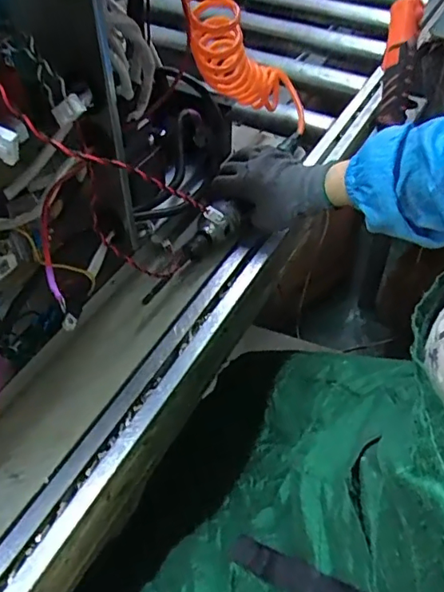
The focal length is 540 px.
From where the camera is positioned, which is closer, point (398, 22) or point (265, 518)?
point (265, 518)

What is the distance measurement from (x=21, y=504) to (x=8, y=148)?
274 mm

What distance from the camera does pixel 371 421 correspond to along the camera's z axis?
1.559ft

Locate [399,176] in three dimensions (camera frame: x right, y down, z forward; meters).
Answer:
(0.162, -0.108, 0.480)

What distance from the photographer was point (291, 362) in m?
0.665

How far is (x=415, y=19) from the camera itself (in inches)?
29.24

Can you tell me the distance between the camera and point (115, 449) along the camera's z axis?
0.459 meters

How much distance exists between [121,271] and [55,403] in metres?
0.138

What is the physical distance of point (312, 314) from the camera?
4.612ft

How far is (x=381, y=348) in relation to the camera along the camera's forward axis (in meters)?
1.342

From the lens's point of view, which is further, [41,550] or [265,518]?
[265,518]

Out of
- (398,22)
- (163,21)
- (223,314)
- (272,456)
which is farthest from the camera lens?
(163,21)

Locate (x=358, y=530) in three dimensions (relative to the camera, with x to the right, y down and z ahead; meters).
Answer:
(0.103, 0.176, 0.415)

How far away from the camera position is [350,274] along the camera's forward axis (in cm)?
141.0

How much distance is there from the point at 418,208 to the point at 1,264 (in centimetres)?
38.5

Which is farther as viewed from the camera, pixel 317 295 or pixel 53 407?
pixel 317 295

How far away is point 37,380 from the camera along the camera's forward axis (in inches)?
19.19

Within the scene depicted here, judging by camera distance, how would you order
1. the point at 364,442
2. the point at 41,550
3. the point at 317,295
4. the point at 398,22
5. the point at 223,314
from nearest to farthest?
the point at 41,550 < the point at 364,442 < the point at 223,314 < the point at 398,22 < the point at 317,295

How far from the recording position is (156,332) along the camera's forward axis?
0.536 metres

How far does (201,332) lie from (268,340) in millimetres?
728

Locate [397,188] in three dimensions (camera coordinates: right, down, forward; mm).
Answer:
(161, -99, 485)

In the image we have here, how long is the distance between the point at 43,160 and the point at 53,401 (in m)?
0.209

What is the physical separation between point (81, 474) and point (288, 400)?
0.269 meters
